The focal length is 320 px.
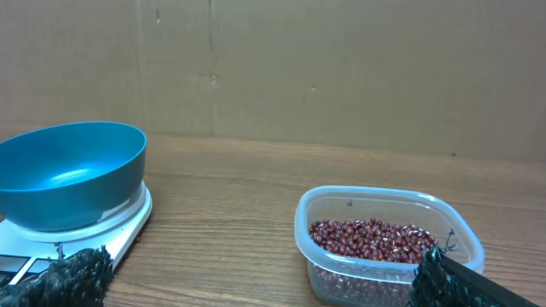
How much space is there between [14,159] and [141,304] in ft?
0.764

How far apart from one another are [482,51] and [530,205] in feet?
0.848

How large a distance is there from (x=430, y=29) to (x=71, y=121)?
721 millimetres

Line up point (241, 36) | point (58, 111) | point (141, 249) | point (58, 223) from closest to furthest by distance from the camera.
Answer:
point (58, 223), point (141, 249), point (241, 36), point (58, 111)

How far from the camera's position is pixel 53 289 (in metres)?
0.070

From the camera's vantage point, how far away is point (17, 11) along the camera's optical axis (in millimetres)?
578

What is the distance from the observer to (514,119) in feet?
1.897

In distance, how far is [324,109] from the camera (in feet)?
1.979

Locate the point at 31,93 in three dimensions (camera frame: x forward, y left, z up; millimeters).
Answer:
(646, 506, 127)

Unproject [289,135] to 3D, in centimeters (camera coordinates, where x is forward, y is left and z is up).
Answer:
(63.2, -3.2, 3.5)

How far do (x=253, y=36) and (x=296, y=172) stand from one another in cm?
25.4

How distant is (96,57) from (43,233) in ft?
1.357

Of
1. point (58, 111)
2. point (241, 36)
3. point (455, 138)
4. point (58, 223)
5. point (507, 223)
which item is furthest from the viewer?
point (58, 111)

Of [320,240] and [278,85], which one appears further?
[278,85]

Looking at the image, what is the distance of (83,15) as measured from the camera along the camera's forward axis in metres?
0.571

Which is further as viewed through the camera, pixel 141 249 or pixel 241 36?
pixel 241 36

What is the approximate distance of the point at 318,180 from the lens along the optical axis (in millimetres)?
505

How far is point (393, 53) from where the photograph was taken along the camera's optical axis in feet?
1.805

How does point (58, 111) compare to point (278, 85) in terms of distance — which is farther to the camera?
point (58, 111)

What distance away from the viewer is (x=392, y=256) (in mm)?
297

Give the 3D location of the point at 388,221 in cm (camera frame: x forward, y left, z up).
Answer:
(34.9, -12.6, -7.5)

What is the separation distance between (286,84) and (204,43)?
16.7cm

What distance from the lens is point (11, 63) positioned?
2.044 ft
